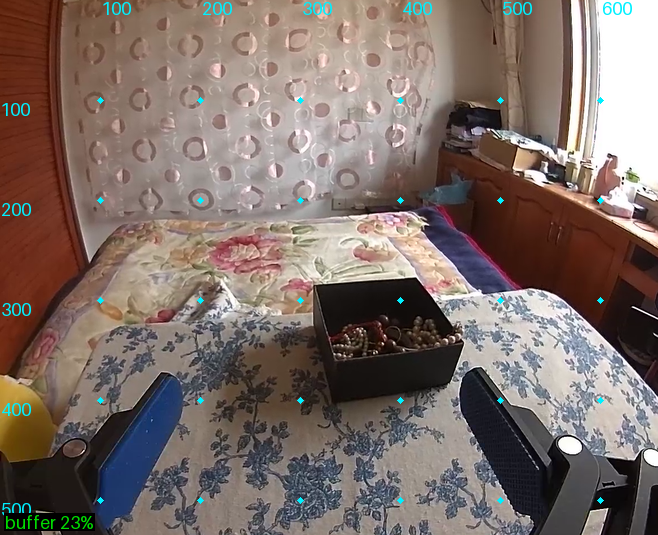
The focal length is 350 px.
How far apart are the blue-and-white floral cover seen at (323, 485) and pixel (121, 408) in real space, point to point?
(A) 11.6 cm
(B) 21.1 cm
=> (B)
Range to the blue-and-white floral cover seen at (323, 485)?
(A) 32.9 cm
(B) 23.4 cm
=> (B)
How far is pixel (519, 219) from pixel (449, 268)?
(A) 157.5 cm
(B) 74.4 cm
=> (B)
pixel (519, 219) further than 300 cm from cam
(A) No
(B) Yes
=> (A)
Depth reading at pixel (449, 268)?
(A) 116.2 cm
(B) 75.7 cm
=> (A)
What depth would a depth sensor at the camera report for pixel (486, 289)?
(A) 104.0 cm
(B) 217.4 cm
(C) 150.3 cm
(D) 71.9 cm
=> (A)
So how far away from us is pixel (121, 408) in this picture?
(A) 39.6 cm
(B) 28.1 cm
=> (B)
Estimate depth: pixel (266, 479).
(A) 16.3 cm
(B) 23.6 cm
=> (B)
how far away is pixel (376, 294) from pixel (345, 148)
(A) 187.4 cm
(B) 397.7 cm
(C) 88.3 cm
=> (A)
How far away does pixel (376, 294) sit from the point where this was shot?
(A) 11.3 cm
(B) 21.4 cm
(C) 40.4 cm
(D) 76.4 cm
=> (C)
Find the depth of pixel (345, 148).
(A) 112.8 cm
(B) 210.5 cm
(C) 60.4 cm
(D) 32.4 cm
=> (B)
